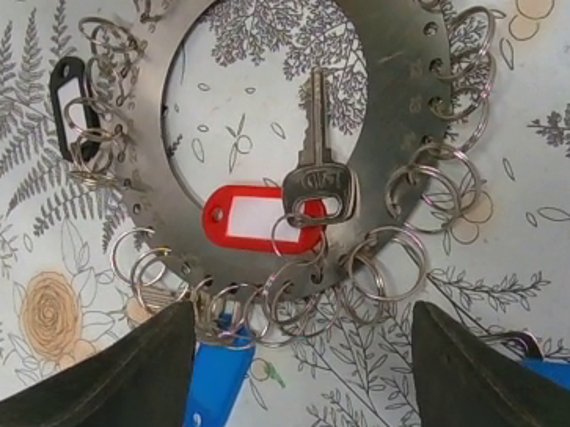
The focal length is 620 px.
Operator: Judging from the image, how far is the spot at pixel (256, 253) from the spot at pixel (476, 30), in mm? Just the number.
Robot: 100
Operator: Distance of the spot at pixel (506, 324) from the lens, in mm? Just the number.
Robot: 172
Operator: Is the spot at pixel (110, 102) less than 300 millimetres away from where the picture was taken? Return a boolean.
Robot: True
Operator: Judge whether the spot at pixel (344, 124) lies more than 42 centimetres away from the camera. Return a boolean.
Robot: False
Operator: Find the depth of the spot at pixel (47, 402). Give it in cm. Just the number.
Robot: 8.5
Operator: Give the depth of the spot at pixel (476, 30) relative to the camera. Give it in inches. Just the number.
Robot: 7.1
